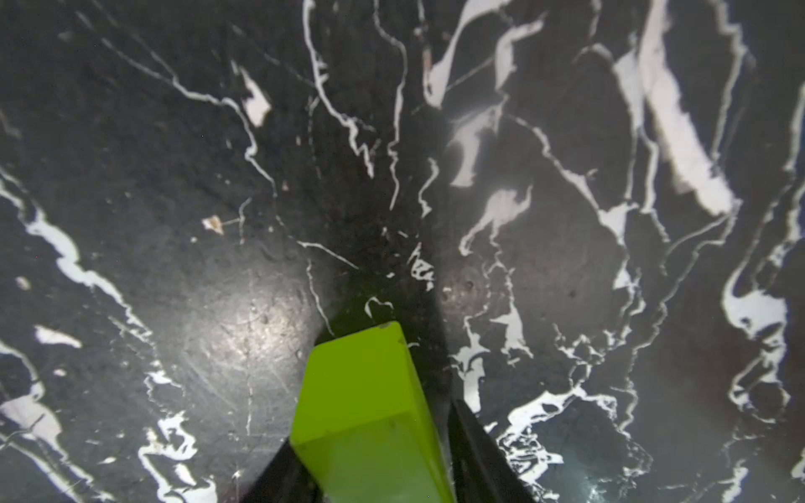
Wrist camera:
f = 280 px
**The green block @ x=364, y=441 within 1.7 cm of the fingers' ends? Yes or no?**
no

